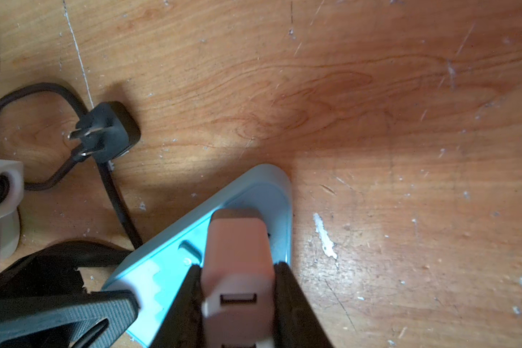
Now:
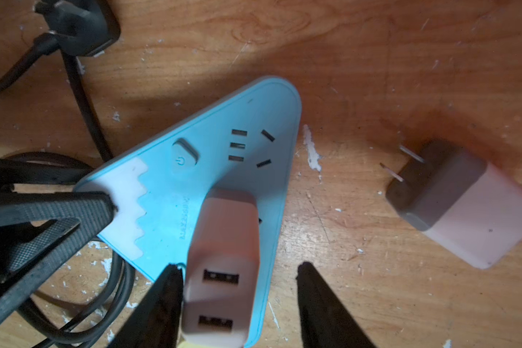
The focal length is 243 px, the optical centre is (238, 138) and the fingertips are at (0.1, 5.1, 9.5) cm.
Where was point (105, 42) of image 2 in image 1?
[127, 147]
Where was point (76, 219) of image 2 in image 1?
[105, 319]
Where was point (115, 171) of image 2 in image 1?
[135, 271]
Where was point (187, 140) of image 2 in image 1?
[190, 242]
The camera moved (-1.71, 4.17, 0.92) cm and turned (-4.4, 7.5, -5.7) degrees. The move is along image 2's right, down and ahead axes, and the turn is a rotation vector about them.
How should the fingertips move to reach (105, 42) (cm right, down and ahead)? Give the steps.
Same point in image 1: (127, 147)
Lens distortion: small, but non-square pixels can throw off triangulation
Estimated depth ~ 15.9 cm
Right of the camera ~ -8.7 cm
Down from the camera ~ -5.8 cm
Offset = (right, down, depth) - fingertips = (-8.7, -5.8, 15.9) - (0.1, 5.1, 9.5) = (-8.8, -10.9, 6.4) cm
Between the fingers? no
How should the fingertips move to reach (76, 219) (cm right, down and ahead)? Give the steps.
Same point in image 1: (105, 319)
Lens distortion: small, but non-square pixels can throw off triangulation
Estimated depth ~ 12.2 cm
Right of the camera ~ -8.2 cm
Down from the camera ~ 3.8 cm
Offset = (right, down, depth) - fingertips = (-8.2, 3.8, 12.2) - (0.1, 5.1, 9.5) = (-8.3, -1.3, 2.7) cm
Between the fingers? no
